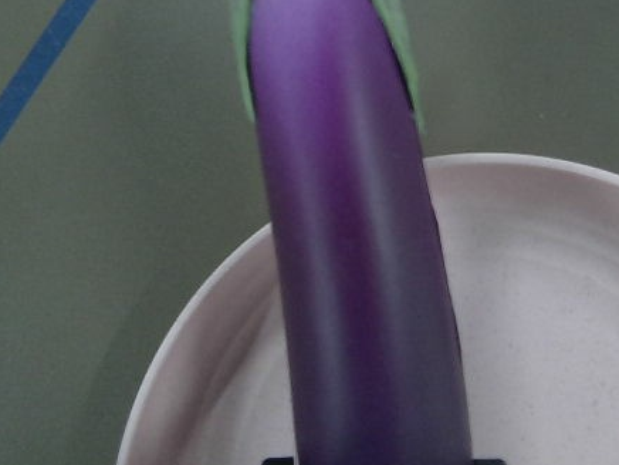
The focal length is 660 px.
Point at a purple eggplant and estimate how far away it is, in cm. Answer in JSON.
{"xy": [374, 353], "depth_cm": 12.9}
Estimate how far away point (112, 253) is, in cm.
21.7
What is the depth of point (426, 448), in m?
0.13
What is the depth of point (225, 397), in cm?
19.5
